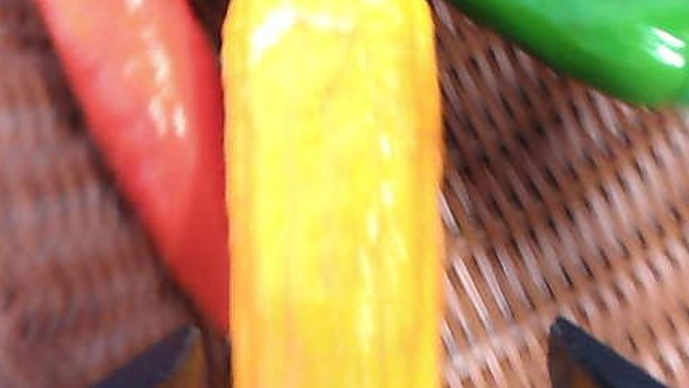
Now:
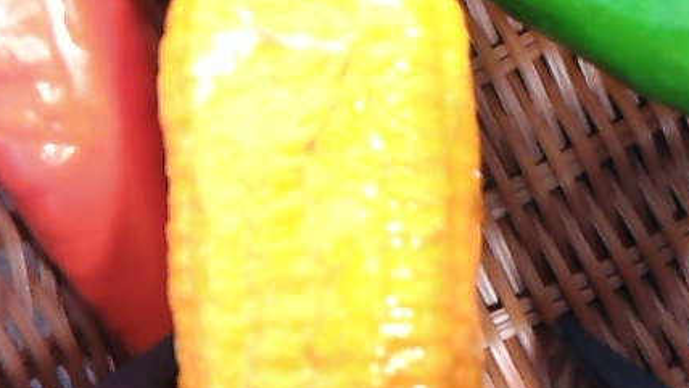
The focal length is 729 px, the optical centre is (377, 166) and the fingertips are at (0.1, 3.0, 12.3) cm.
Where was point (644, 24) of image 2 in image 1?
[553, 20]
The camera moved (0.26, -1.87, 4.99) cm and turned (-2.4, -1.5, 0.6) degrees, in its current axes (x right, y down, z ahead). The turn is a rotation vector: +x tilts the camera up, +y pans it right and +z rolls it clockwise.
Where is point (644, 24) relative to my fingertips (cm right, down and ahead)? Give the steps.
Same point in image 1: (553, 20)
Lens distortion: small
Corrected for the turn = (553, 20) rotated by (2.4, 1.5, -0.6) degrees = (573, -15)
Parallax in x = 573 - 644 = -71 px
Pixels from centre = 573 - 377 = 196 px
Depth = (focal length * move right - pixels from centre * move ahead) / parallax = (729 * 0.26 - 196 * 4.99) / (-71) = (189.54 - 978.04) / (-71) = -788.5 / (-71) = 11.1 cm
Right of the camera = (x - centre x) * depth / focal length = (644 - 377) * 11.1 / 729 = 4.1 cm
Down from the camera = (y - centre y) * depth / focal length = (24 - 166) * 11.1 / 729 = -2.2 cm
From the fingertips = (right, down, depth) - fingertips = (4.1, -2.2, 11.1) - (0.1, 3.0, 12.3) = (4.0, -5.2, -1.2) cm
Between the fingers? no
